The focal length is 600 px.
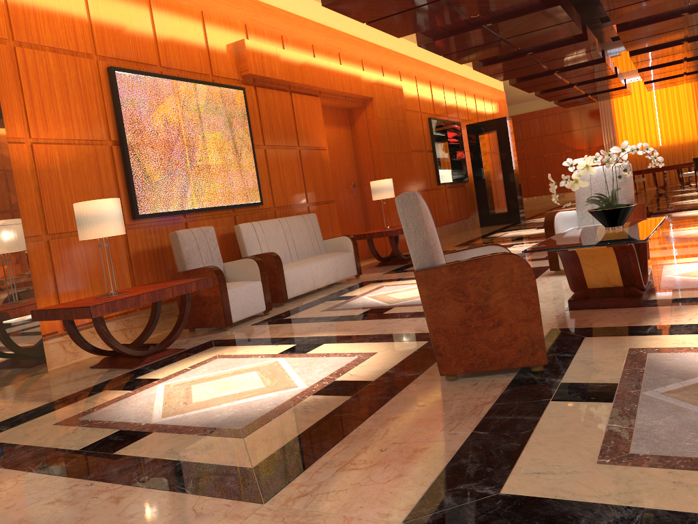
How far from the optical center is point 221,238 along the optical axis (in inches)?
269

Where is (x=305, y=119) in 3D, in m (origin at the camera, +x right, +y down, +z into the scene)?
(-0.62, -1.70, 8.65)

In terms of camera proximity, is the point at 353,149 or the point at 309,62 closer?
the point at 309,62

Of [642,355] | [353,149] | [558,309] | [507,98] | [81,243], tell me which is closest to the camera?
[642,355]

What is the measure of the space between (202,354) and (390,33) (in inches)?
225

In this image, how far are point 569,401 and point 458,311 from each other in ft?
2.16

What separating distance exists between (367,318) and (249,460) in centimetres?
270

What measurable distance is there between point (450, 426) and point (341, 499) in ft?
2.13

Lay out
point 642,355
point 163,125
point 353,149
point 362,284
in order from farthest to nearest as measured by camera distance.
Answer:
point 353,149, point 362,284, point 163,125, point 642,355

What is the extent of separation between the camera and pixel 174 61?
6.50m

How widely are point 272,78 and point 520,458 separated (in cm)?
659

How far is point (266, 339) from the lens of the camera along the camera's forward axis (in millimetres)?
4784

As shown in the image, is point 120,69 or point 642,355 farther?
point 120,69

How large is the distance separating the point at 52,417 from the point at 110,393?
1.35 feet

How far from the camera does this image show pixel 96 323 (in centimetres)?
431

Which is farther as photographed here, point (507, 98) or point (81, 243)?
point (507, 98)

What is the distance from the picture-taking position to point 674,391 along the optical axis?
2.43 m

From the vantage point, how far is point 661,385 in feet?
8.28

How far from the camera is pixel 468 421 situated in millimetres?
2448

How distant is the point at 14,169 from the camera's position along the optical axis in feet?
15.8

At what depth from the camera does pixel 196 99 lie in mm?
6646

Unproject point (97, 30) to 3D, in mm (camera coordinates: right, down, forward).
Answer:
(-2358, -1940, 5654)

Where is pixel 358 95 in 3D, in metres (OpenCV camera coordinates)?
(0.15, -2.33, 9.88)
